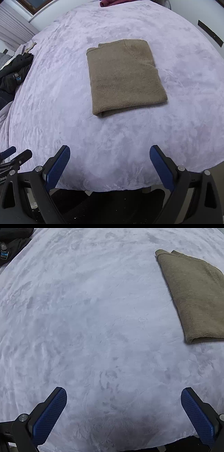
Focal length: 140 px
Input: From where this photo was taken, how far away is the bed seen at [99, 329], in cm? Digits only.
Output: 30.5
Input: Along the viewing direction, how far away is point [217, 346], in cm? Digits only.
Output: 26.5
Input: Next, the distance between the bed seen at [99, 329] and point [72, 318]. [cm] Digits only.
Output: 7.4
